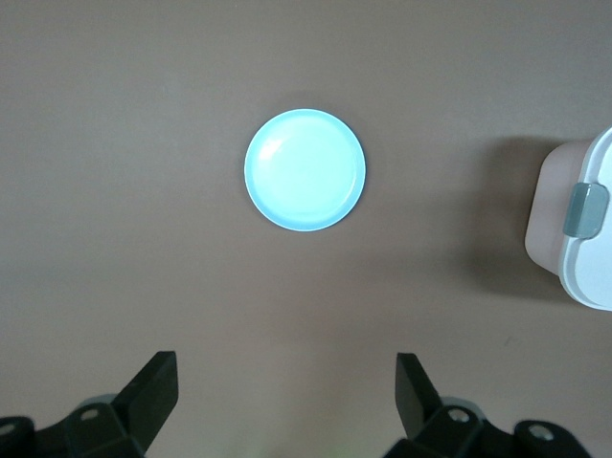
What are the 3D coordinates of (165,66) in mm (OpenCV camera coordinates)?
(-214, -248, 566)

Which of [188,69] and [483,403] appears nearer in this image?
[188,69]

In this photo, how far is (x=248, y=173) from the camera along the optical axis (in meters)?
0.57

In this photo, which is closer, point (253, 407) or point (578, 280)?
point (578, 280)

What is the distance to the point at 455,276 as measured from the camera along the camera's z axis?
60.6 centimetres

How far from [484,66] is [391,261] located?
0.33m

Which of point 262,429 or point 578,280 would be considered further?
point 262,429

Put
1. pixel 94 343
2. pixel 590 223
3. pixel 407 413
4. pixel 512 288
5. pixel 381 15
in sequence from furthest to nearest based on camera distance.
pixel 94 343
pixel 512 288
pixel 381 15
pixel 590 223
pixel 407 413

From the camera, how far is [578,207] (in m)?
0.43

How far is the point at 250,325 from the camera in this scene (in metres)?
0.63

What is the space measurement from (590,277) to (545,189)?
148 mm

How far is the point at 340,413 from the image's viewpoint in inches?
25.73

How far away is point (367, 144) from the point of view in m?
0.58

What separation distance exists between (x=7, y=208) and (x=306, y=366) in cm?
56.3

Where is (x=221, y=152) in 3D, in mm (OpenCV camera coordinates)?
(-132, -120, 585)

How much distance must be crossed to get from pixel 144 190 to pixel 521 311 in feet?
2.14

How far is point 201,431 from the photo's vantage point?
26.35 inches

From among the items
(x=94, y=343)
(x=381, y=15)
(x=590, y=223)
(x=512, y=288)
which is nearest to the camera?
(x=590, y=223)

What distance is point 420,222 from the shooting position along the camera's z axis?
1.945 ft

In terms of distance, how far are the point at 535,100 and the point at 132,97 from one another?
0.62 metres

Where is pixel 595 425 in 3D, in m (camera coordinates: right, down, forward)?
(0.510, 0.346, 0.642)

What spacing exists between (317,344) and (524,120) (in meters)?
0.49

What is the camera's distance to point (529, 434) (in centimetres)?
9.4
